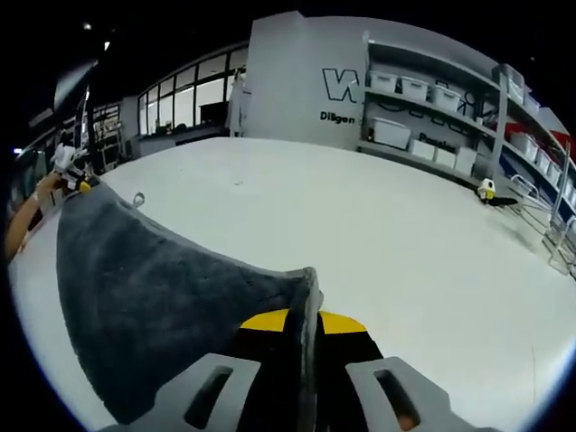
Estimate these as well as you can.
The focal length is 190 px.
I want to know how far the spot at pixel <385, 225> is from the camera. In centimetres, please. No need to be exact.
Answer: Roughly 24 cm from the viewpoint.
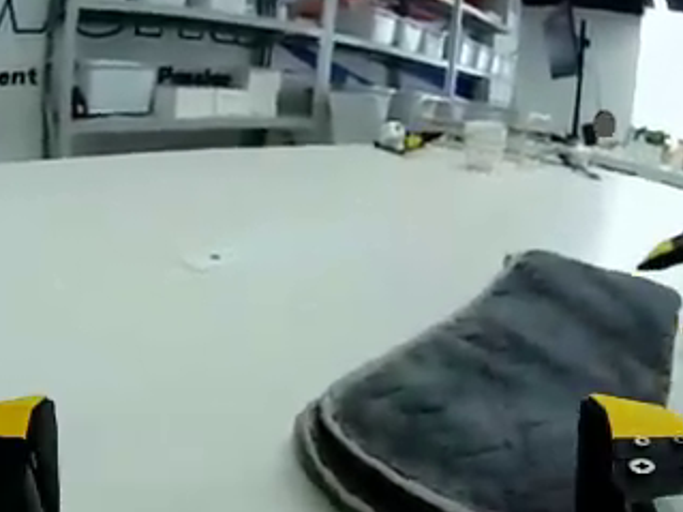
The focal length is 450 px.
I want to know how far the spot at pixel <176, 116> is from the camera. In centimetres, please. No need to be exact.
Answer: Roughly 206 cm from the viewpoint.
